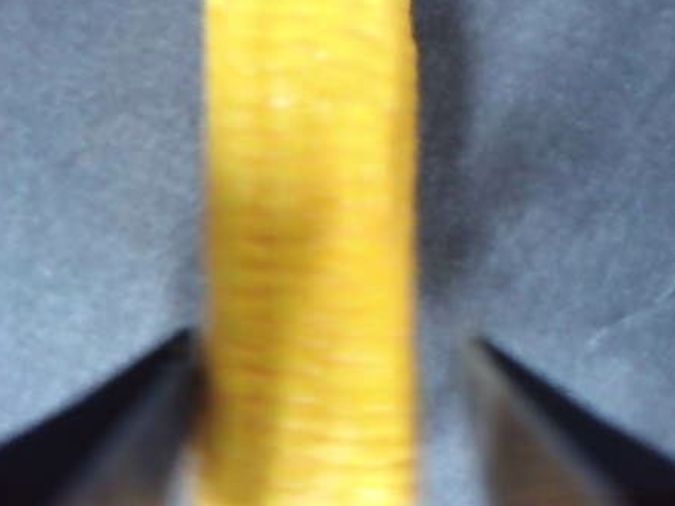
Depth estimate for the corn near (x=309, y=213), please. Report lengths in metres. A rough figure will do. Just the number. 0.11
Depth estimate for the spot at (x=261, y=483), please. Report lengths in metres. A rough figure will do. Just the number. 0.11
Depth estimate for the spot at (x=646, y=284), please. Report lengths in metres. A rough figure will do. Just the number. 0.14
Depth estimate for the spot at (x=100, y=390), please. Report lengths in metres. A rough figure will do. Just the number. 0.10
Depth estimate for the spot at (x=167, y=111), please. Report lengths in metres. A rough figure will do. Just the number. 0.15
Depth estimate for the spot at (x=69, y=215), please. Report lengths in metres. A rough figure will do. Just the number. 0.15
